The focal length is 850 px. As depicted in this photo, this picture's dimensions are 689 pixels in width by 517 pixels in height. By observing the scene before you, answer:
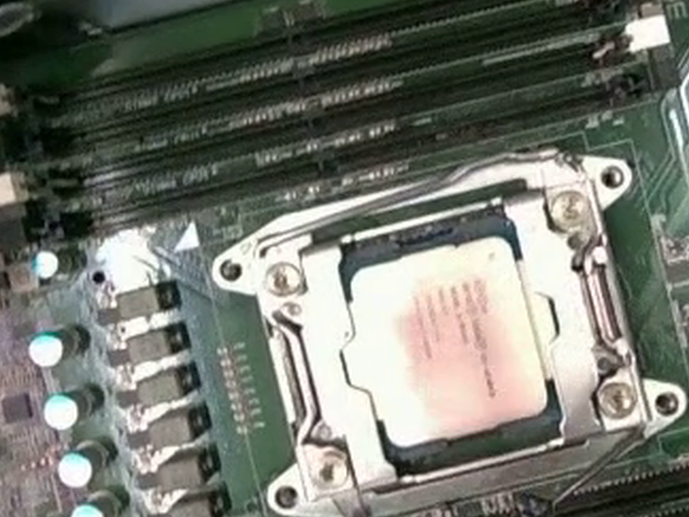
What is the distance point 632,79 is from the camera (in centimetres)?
18.4

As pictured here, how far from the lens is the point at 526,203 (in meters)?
0.195

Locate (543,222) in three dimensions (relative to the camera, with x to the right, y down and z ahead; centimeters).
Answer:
(4.7, -0.8, 19.4)

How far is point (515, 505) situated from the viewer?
201 mm

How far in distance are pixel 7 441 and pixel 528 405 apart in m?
0.127

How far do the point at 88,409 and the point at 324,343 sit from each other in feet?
0.197

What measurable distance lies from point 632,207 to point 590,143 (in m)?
0.019

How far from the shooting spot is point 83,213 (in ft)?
0.688

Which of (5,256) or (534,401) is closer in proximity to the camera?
(534,401)

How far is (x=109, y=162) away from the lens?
21.0cm

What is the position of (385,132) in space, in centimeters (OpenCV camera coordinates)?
(1.0, -3.0, 20.3)

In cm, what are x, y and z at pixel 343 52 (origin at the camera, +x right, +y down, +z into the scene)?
(0.0, -5.0, 20.4)

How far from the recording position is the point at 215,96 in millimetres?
206

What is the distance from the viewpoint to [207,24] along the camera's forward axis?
0.210 meters

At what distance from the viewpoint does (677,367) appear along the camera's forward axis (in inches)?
7.81

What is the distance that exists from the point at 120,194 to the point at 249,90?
41 millimetres

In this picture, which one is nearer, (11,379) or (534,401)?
(534,401)

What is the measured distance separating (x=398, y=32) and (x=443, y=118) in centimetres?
2.3

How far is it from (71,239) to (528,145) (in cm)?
11.2

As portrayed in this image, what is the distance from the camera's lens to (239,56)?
0.680 feet
